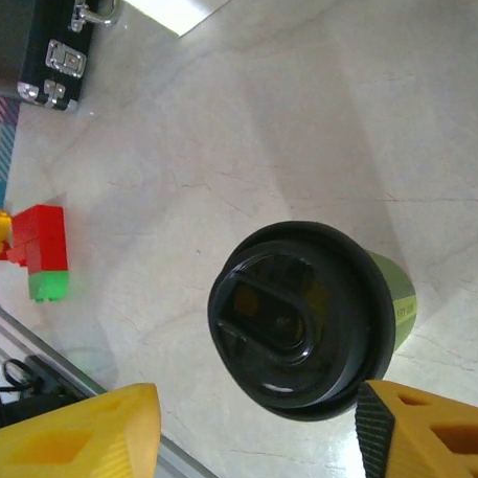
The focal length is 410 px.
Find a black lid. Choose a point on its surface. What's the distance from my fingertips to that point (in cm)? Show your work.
Where the fingertips would meet: at (259, 404), depth ~ 9.3 cm
Black lid: at (295, 320), depth ~ 17.3 cm
Ahead = object depth - fingertip depth = 17.3 - 9.3 = 8.0 cm
Right of the fingertips ~ 1.7 cm
Down from the fingertips ~ -0.5 cm
Total distance = sqrt(ahead**2 + right**2 + down**2) = sqrt(8.0**2 + 1.7**2 + (-0.5)**2) = 8.2 cm
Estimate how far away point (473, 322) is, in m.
0.240
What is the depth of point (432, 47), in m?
0.257
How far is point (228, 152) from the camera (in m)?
0.349
